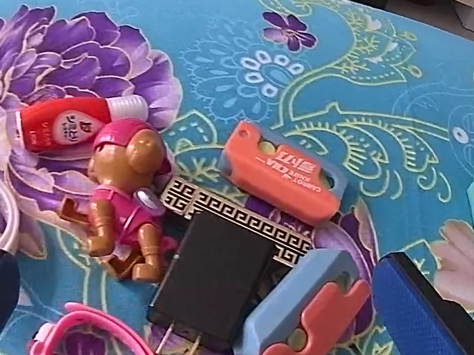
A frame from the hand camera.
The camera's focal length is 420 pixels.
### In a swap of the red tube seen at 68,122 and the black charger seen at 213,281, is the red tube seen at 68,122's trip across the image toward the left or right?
Right.

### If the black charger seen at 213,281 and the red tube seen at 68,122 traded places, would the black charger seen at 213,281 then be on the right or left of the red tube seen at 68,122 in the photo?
Left.

